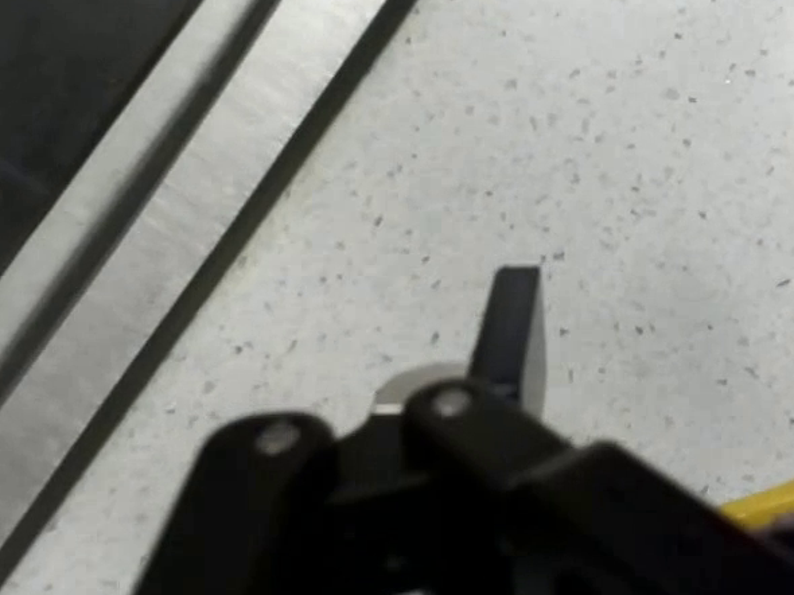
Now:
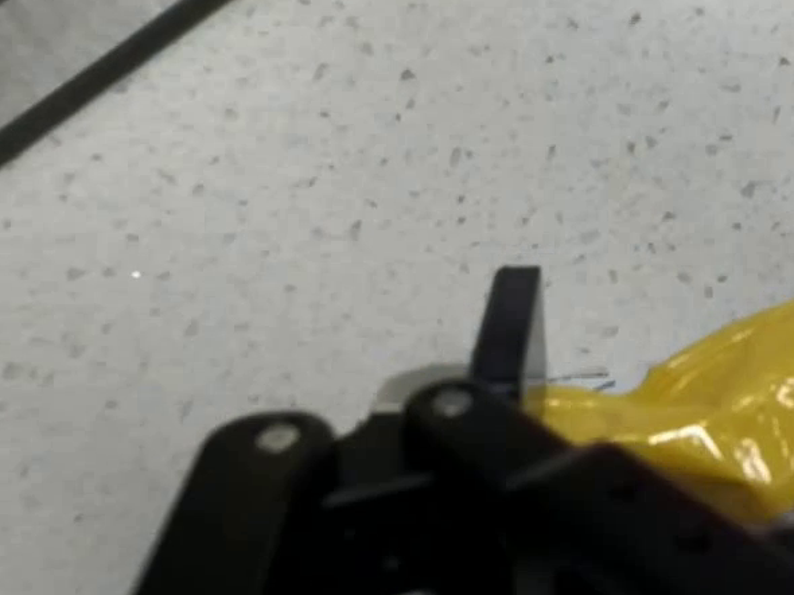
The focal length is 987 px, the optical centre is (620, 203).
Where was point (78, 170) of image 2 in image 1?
[12, 593]
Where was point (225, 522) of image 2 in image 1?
on the gripper
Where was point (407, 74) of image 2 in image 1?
hidden
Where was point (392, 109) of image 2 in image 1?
hidden
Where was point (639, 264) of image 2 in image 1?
hidden
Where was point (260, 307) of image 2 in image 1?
out of view
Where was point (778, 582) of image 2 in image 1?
on the gripper
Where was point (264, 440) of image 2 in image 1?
on the gripper
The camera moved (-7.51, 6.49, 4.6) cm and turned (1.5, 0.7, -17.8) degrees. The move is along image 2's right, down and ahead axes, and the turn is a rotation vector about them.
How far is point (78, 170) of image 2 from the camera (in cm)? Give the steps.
In image 1: (12, 593)
Lens distortion: small
With the camera's turn undone = (12, 593) rotated by (-1.5, -0.7, 17.8) degrees = (-106, 415)
Parallax in y = 415 - 170 = 245 px
Pixels from centre = 415 - 203 = 212 px
Depth = (focal length × move down - pixels from centre × move ahead) / parallax = (987 × 6.49 - 212 × 4.6) / 245 = (6405.63 - 975.2) / 245 = 5430.43 / 245 = 22.2 cm
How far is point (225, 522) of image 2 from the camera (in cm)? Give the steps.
In image 1: it moves with the camera, so can't triangulate
Estimated depth ≈ 9.5 cm
